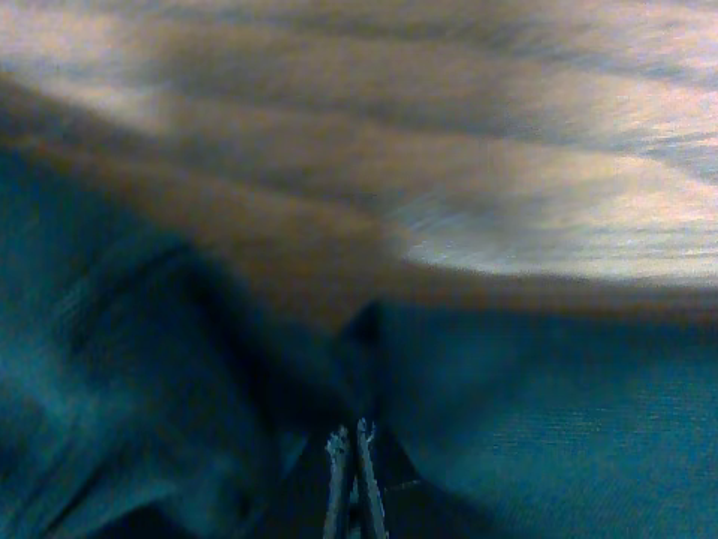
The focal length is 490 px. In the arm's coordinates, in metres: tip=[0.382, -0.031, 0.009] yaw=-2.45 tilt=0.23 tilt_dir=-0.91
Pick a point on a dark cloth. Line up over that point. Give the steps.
Dark cloth: at (99, 391)
Spot straight below the gripper: (349, 412)
Offset right in the picture ≈ -0.054 m
Offset up in the picture ≈ 0.006 m
Picture right, in the arm's axes = (cos(yaw), sin(yaw)) = (cos(-2.45), sin(-2.45)) = (-0.770, -0.638)
Picture up, in the arm's axes = (-sin(yaw), cos(yaw)) = (0.638, -0.770)
Move = offset right * picture right + offset up * picture up = -0.054 * (-0.770, -0.638) + 0.006 * (0.638, -0.770) = (0.045, 0.030) m
New position = tip + move = (0.382, -0.031) + (0.045, 0.030) = (0.427, -0.001) m
Distance to move = sqrt(0.045^2 + 0.030^2) = 0.054 m
Lined up before the move (within 0.02 m)? 0.054 >= 0.02, so no
